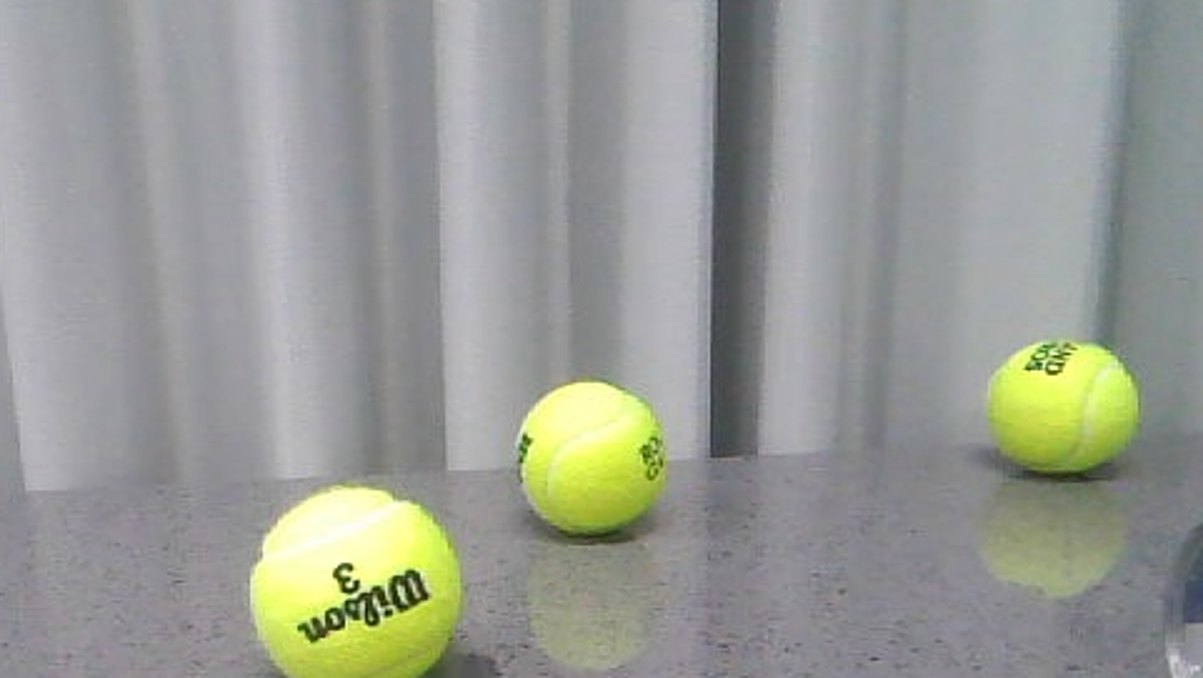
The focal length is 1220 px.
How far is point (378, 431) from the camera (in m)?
0.703
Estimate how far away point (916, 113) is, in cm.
66.7
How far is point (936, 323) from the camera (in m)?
0.696
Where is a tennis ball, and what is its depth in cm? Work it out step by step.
Location: (356, 594)
Edges: (258, 558), (456, 629)
Span in the image = √((456 - 258)² + (629 - 558)²) = 210 px
True span ≈ 6.7 cm
Depth = focal length · true span / span in the image = 1220 · 6.7 / 210 = 38.9 cm
